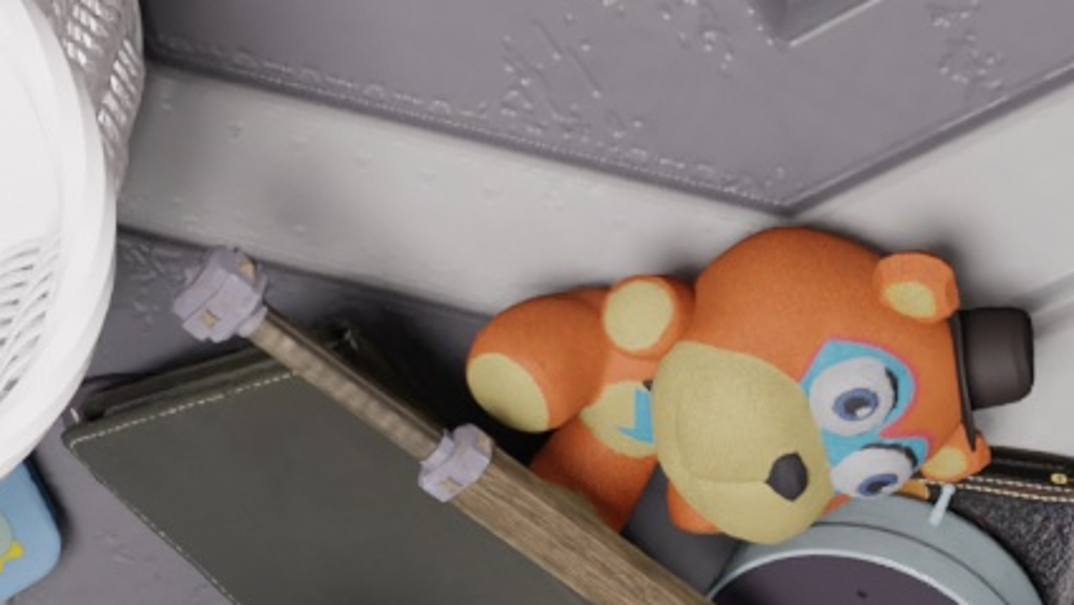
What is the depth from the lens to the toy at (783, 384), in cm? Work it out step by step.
Edge pixels: (533, 466), (1029, 320)
True size parallel to the image plane ≈ 16.8 cm
Apparent size = √((1029 − 533)² + (466 − 320)²) = 517 px
Focal length ≈ 2310 px
Distance = focal length × true size ÷ apparent size = 2310 × 16.8 ÷ 517 = 75.1 cm
